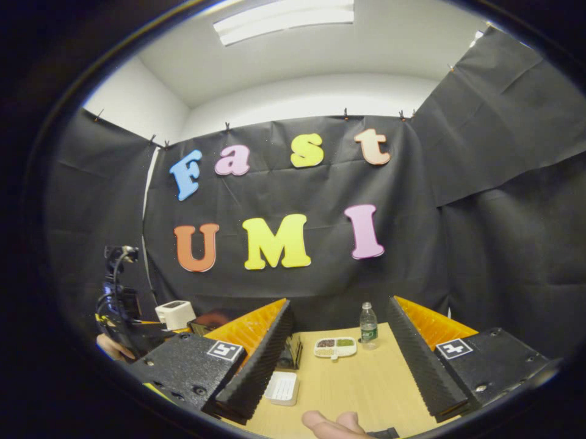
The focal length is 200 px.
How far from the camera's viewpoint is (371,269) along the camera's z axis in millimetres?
914

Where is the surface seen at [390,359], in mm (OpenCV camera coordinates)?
(289, 527, 425)

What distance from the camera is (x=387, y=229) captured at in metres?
0.955

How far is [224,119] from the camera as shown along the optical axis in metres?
1.854

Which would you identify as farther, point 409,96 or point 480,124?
point 409,96

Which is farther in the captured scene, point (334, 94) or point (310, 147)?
point (334, 94)

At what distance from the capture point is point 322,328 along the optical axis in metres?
0.864

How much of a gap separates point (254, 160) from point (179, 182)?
543 mm

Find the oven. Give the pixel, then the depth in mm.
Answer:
(292, 352), 479 mm

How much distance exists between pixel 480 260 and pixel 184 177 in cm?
174.8

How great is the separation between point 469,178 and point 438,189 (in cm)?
27.9

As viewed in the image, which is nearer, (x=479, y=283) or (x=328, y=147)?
(x=479, y=283)

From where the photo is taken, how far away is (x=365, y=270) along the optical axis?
0.917 metres

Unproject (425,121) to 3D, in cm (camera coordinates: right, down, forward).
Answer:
(79.7, -73.4, 88.5)

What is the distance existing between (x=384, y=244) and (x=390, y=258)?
90 millimetres

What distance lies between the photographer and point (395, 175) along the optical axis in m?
0.997

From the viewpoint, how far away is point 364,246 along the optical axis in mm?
950

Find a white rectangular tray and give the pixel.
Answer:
(282, 388)

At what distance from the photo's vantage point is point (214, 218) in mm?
1115
